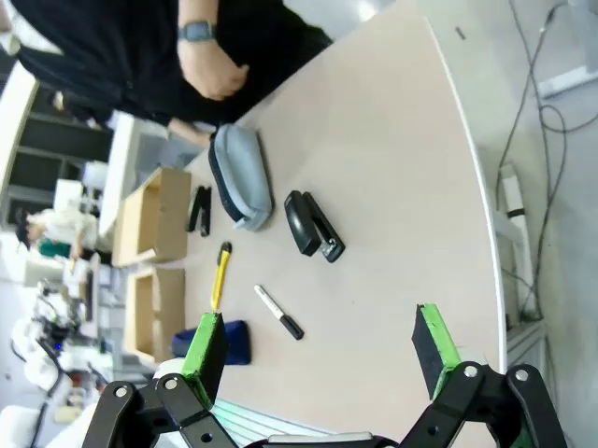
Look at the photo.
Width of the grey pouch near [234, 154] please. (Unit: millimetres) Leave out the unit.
88
